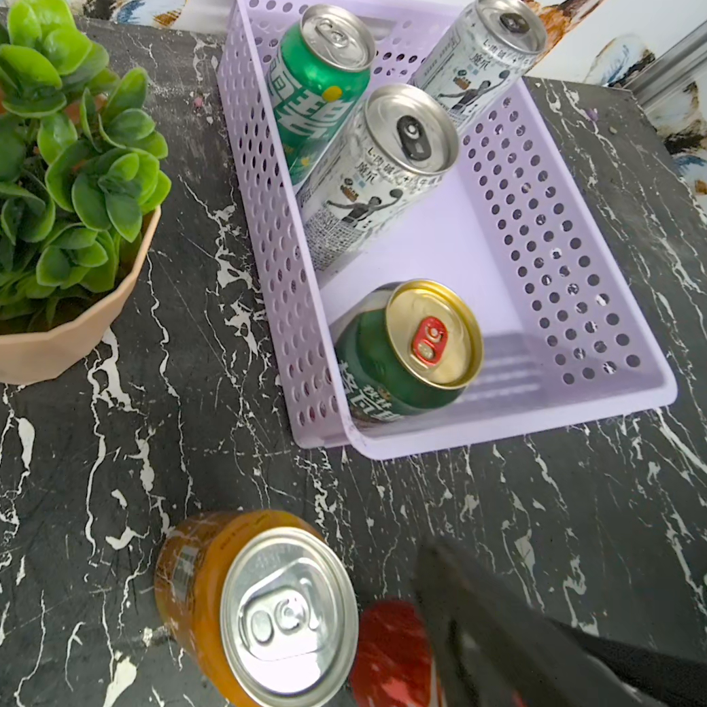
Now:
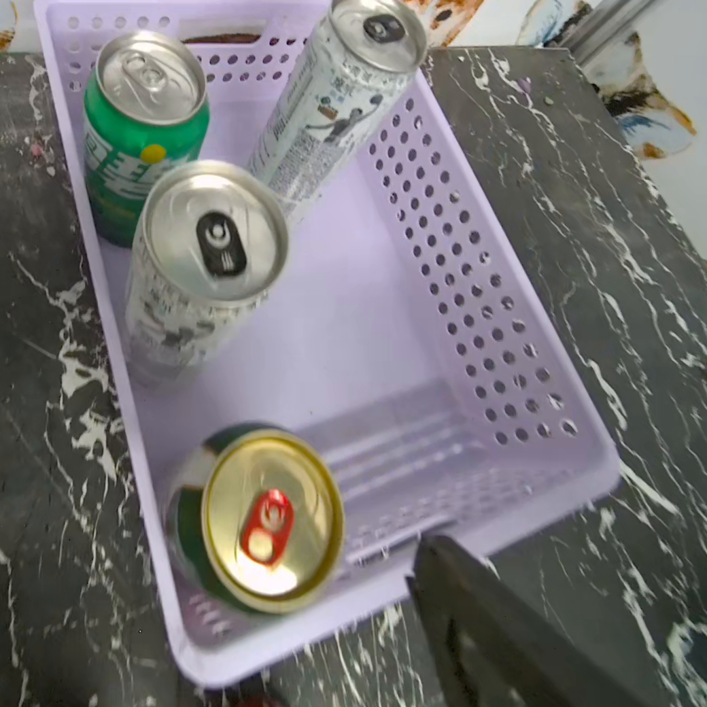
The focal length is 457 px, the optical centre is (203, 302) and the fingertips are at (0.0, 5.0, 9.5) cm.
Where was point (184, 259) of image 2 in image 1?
[389, 143]
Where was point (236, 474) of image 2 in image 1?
[407, 304]
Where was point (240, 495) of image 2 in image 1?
[411, 316]
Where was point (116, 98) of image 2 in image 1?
[313, 46]
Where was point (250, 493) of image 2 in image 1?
[418, 316]
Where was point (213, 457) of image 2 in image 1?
[388, 292]
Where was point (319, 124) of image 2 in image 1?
[451, 93]
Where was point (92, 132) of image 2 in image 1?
[284, 74]
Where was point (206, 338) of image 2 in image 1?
[385, 211]
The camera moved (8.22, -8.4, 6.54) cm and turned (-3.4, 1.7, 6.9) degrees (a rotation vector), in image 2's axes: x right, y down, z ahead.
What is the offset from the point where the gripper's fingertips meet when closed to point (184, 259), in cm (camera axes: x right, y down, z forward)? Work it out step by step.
Match in image 1: (389, 143)
Lens distortion: small
With the camera's turn undone = (389, 143) rotated by (3.4, -1.7, -6.9) degrees = (355, 93)
Shift in x = 355 - 184 = 171 px
Pixels from centre = 355 - 203 = 152 px
Depth = (focal length · move right - pixels from centre · move ahead) / shift = (457 · 8.22 - 152 · 6.54) / 171 = (3756.54 - 994.08) / 171 = 2762.46 / 171 = 16.2 cm
Right of the camera = (x - centre x) · depth / focal length = (184 - 203) · 16.2 / 457 = -0.7 cm
Down from the camera = (y - centre y) · depth / focal length = (259 - 302) · 16.2 / 457 = -1.5 cm
Offset = (right, down, depth) - fingertips = (-0.7, -1.5, 16.2) - (0.0, 5.0, 9.5) = (-0.7, -6.5, 6.7) cm
Would the fingertips close on that exact spot? no
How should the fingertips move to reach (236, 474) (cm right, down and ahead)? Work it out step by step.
Match in image 1: (407, 304)
Lens distortion: small
With the camera's turn undone = (407, 304) rotated by (3.4, -1.7, -6.9) degrees = (389, 254)
Shift in y = 254 - 474 = -220 px
Pixels from centre = 254 - 302 = -48 px
Depth = (focal length · move down - pixels from centre · move ahead) / shift = (457 · (-8.4) - (-48) · 6.54) / (-220) = (-3838.8 - (-313.92)) / (-220) = -3524.88 / (-220) = 16.0 cm
Right of the camera ≈ 1.2 cm
Down from the camera ≈ 5.7 cm
Offset = (right, down, depth) - fingertips = (1.2, 5.7, 16.0) - (0.0, 5.0, 9.5) = (1.2, 0.7, 6.5) cm
Would the fingertips close on that exact spot? no
